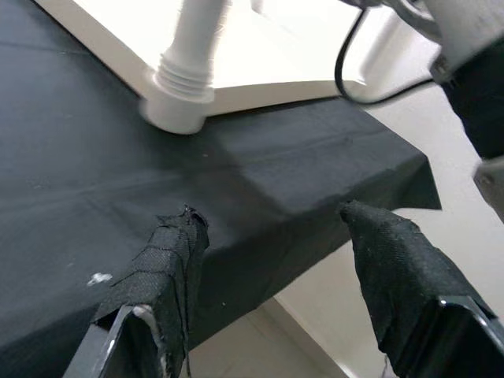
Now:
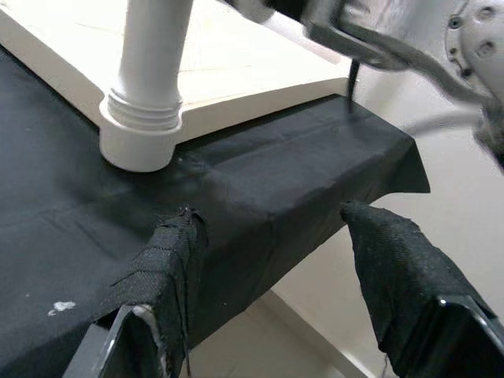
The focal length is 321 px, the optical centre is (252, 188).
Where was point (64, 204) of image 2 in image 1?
[100, 186]
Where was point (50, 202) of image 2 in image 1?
[89, 183]
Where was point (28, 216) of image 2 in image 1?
[69, 194]
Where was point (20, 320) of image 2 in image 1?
[63, 287]
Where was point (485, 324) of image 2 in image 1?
on the gripper
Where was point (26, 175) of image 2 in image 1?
[67, 156]
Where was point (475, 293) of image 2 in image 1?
on the gripper
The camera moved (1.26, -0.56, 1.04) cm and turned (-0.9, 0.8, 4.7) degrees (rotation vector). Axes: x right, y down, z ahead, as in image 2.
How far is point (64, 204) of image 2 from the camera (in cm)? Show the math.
In image 1: (100, 186)
Lens distortion: small
With the camera's turn undone = (100, 186) rotated by (0.9, -0.8, -4.7) degrees = (95, 194)
Parallax in x = 95 − 64 = 31 px
Pixels from centre = 95 − 252 = -157 px
Depth = (focal length × move right − pixels from centre × move ahead) ÷ parallax = (321 × 1.26 − (-157) × 1.04) ÷ 31 = (404.46 − (-163.28)) ÷ 31 = 567.74 ÷ 31 = 18.3 cm
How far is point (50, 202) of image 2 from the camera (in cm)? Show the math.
In image 1: (89, 183)
Lens distortion: small
With the camera's turn undone = (89, 183) rotated by (0.9, -0.8, -4.7) degrees = (83, 192)
Parallax in x = 83 − 50 = 33 px
Pixels from centre = 83 − 252 = -169 px
Depth = (focal length × move right − pixels from centre × move ahead) ÷ parallax = (321 × 1.26 − (-169) × 1.04) ÷ 33 = (404.46 − (-175.76)) ÷ 33 = 580.22 ÷ 33 = 17.6 cm
